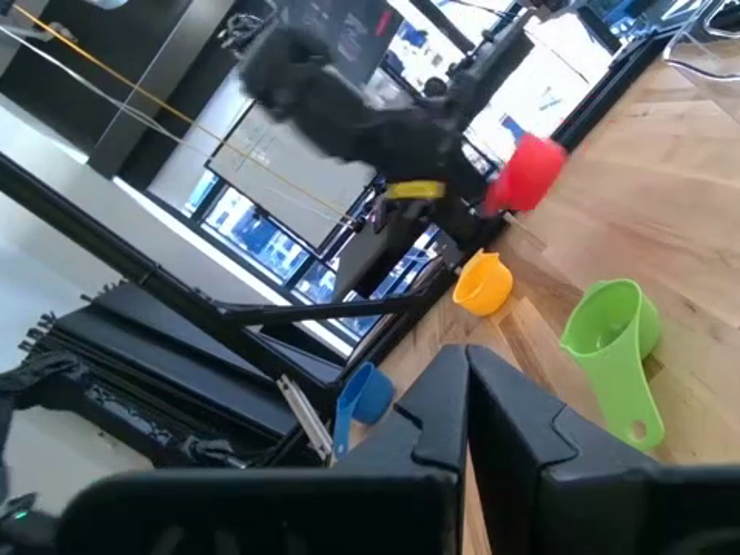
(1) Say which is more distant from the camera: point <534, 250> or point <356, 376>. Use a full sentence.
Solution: Between point <534, 250> and point <356, 376>, the object deeper in the scene is point <356, 376>.
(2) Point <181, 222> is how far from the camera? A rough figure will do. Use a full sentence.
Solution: Looking through the camera, point <181, 222> is about 351 cm away.
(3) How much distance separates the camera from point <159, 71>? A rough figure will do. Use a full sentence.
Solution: Relative to the camera, point <159, 71> sits at a depth of 339 cm.
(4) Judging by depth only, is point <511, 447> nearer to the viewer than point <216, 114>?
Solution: Yes.
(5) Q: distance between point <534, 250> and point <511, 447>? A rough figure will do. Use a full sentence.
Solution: Point <511, 447> lies at a distance from point <534, 250> of about 56 cm.
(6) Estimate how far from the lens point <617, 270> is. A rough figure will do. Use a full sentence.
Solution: Seen from the camera, point <617, 270> lies at a depth of 42 cm.
